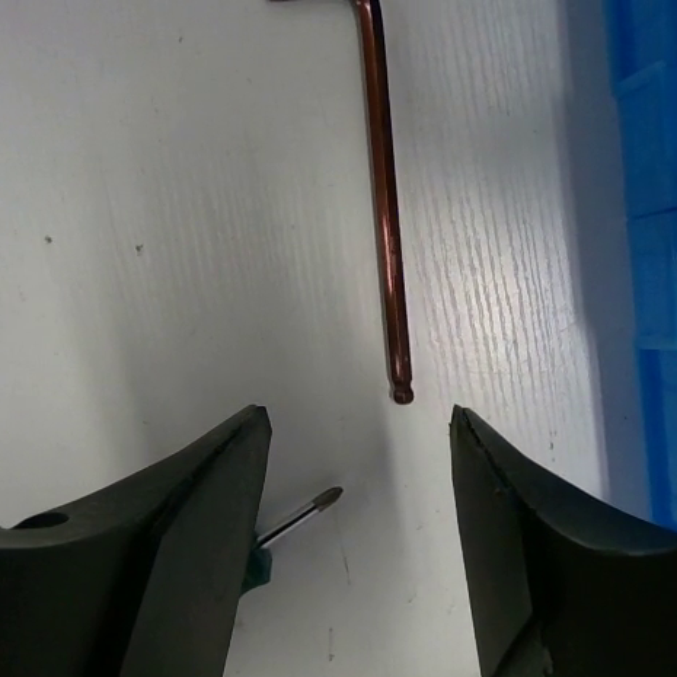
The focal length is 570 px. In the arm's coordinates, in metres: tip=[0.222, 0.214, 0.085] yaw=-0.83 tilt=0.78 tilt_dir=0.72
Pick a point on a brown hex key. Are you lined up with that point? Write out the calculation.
Brown hex key: at (392, 270)
Going straight down, the gripper lands at: (360, 380)
Gap right in the picture ≈ 0.012 m
Gap up in the picture ≈ 0.042 m
Picture right, in the arm's axes = (cos(yaw), sin(yaw)) = (cos(-0.83), sin(-0.83)) = (0.675, -0.738)
Picture up, in the arm's axes = (-sin(yaw), cos(yaw)) = (0.738, 0.675)
Move = gap right × picture right + gap up × picture up = 0.012 × (0.675, -0.738) + 0.042 × (0.738, 0.675) = (0.039, 0.019) m
Target = tip + move = (0.222, 0.214) + (0.039, 0.019) = (0.261, 0.233) m
Distance to move = √(0.039² + 0.019²) = 0.043 m
Lined up (within 0.02 m)? 0.043 ≥ 0.02, so no
